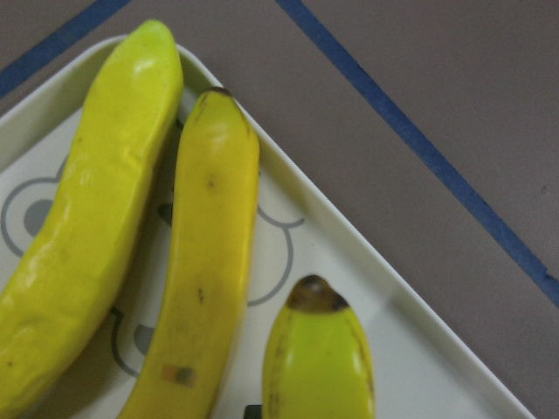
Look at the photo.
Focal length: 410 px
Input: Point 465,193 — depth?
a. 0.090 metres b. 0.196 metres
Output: b.
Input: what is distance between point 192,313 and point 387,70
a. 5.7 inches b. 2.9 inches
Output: a.
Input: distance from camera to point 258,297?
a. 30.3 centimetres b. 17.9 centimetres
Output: b.
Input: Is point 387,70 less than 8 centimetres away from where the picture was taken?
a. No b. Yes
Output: a.
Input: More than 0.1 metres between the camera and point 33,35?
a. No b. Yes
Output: b.
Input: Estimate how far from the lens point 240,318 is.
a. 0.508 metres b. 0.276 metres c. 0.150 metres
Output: c.
